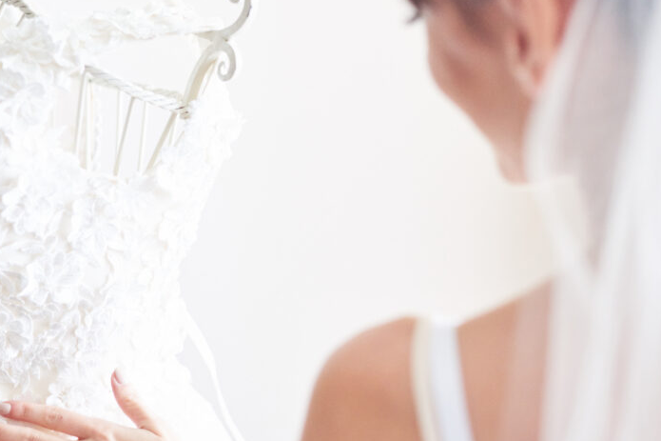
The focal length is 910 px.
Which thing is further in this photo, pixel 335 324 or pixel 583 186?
pixel 335 324

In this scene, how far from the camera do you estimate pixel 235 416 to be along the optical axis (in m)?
2.40

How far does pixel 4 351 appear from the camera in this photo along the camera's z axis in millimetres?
967

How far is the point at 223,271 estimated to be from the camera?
2.36m

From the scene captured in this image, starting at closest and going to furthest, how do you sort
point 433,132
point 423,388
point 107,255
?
point 423,388 → point 107,255 → point 433,132

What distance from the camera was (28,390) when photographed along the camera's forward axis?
39.1 inches

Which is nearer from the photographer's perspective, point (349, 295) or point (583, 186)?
point (583, 186)

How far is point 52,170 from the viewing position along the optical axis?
3.17 feet

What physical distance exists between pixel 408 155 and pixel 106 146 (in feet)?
2.43

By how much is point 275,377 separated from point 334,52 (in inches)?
33.2

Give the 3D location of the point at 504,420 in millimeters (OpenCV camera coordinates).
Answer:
(95, 109, 499)

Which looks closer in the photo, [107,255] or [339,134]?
[107,255]

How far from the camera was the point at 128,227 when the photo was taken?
997mm

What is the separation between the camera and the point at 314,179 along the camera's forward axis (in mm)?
2300

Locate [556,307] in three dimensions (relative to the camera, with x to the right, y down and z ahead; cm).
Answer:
(12, 5, 51)

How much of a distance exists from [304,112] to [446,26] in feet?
5.86

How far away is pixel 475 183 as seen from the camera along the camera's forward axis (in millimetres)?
2116

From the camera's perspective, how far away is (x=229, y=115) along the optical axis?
1.10 meters

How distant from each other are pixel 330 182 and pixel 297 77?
0.28m

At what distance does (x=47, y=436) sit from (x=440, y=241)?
138cm

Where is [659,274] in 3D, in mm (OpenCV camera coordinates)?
(181, 30, 509)

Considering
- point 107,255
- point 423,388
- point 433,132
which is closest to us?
point 423,388

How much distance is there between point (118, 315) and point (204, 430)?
0.19 metres
